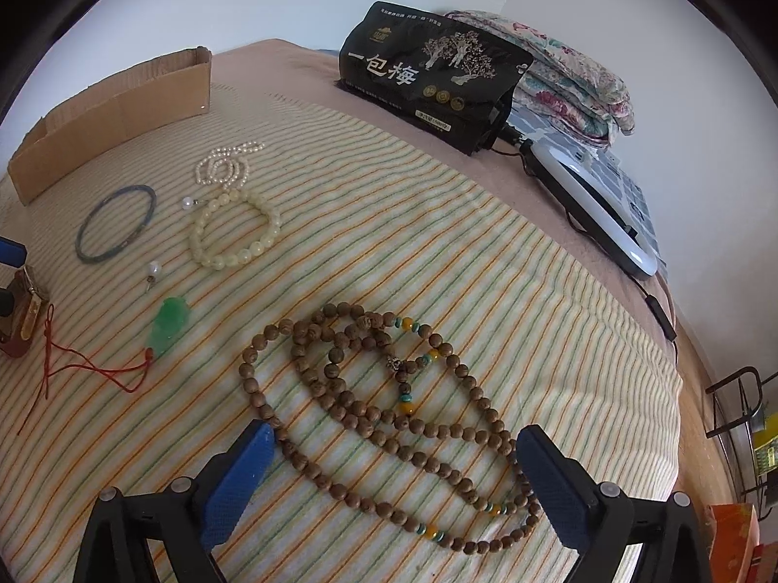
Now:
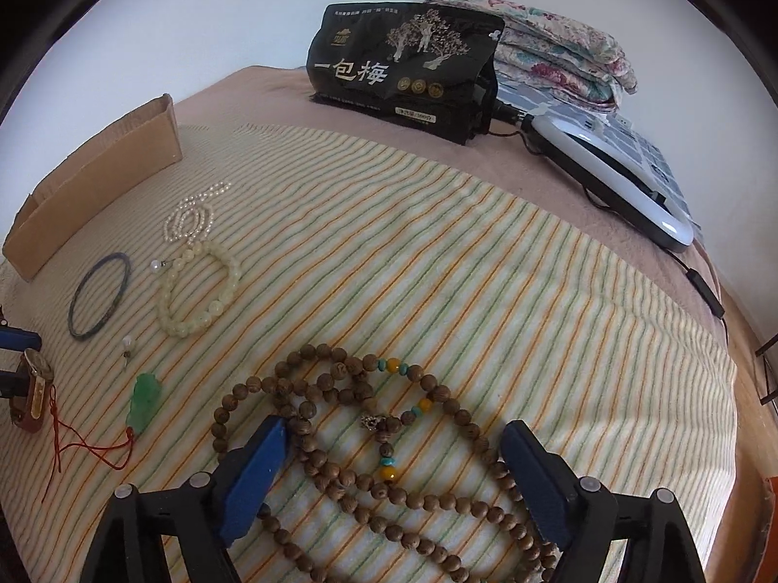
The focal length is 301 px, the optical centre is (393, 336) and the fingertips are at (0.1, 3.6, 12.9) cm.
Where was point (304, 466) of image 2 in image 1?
[334, 407]
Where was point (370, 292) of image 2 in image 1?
[396, 259]
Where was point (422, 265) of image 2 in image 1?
[437, 247]
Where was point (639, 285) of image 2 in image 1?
[603, 297]
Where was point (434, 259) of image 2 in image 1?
[446, 244]
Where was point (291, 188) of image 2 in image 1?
[324, 161]
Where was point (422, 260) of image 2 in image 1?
[438, 243]
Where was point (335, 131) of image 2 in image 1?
[361, 120]
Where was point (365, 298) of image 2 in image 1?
[392, 263]
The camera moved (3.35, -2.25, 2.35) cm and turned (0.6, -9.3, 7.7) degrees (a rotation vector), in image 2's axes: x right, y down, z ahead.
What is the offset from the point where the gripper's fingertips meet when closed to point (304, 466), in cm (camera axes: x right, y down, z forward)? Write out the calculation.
Same point in image 1: (334, 407)
Lens distortion: too large to triangulate
Depth by eye ≈ 10.1 cm
Right of the camera ≈ -3.3 cm
Down from the camera ≈ 4.8 cm
Offset = (right, down, depth) - fingertips = (-3.3, 4.8, 10.1) - (0.1, 3.6, 12.9) = (-3.4, 1.2, -2.8) cm
Would closing now pinch that exact spot? maybe
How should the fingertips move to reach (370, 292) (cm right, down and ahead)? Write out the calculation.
Same point in image 1: (396, 259)
Lens distortion: small
With the camera's turn undone = (396, 259) rotated by (-0.6, 9.3, -7.7) degrees = (435, 258)
Disparity in x = 435 - 370 = 65 px
Pixels from centre = 435 - 393 = 42 px
Depth = (focal length * move right - pixels from centre * move ahead) / disparity = (301 * 3.35 - 42 * 2.35) / 65 = (1008.35 - 98.7) / 65 = 909.65 / 65 = 14.0 cm
Right of the camera = (x - centre x) * depth / focal length = (370 - 393) * 14.0 / 301 = -1.1 cm
Down from the camera = (y - centre y) * depth / focal length = (292 - 336) * 14.0 / 301 = -2.0 cm
Offset = (right, down, depth) - fingertips = (-1.1, -2.0, 14.0) - (0.1, 3.6, 12.9) = (-1.2, -5.6, 1.1) cm
Would closing now pinch that exact spot? no
